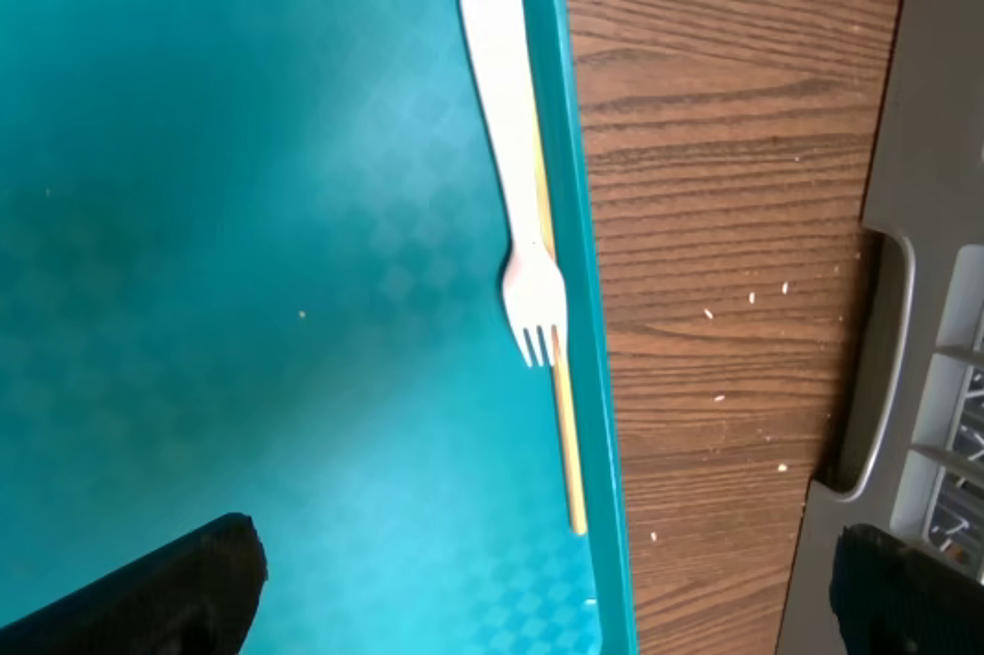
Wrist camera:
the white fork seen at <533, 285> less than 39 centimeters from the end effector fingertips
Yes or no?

yes

